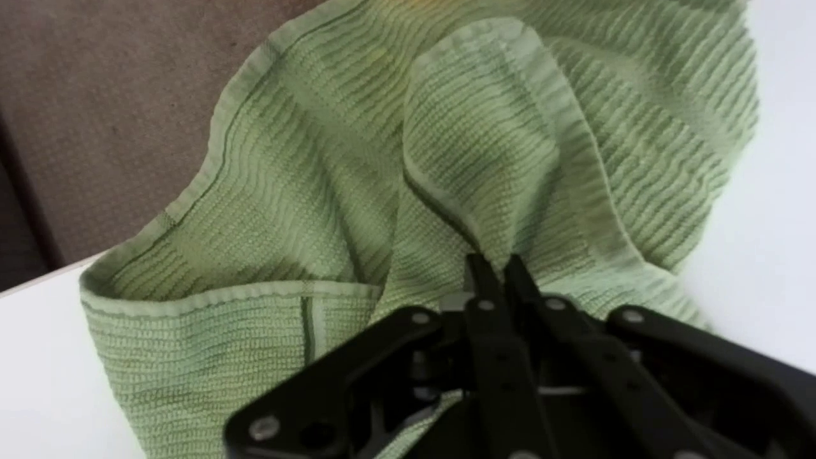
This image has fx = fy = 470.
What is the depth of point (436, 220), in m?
0.167
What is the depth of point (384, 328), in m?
0.116
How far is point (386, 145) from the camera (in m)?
0.181
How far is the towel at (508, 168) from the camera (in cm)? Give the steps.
True size ≈ 25.4 cm
Edges: (80, 279), (758, 105)
Size in the image = √((758 − 80)² + (279 − 105)²) = 700 px
Depth = focal length × true size ÷ size in the image = 470 × 25.4 ÷ 700 = 17.1 cm
